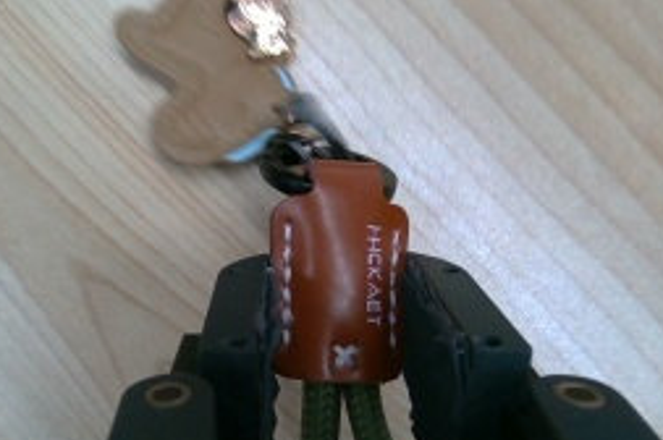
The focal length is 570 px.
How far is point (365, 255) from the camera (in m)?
0.10
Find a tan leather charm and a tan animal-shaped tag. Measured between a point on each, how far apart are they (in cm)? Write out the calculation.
Tan leather charm: pixel (339, 226), depth ≈ 9.5 cm
Tan animal-shaped tag: pixel (218, 116), depth ≈ 13.0 cm
Offset in the image plane ≈ 3.7 cm
Depth offset = 13.0 − 9.5 = 3.5 cm
Total distance = √(offset in the image plane² + depth offset²) = √(3.7² + 3.5²) = 5.1 cm
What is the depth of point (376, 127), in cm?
13.7
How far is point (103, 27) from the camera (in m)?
0.14
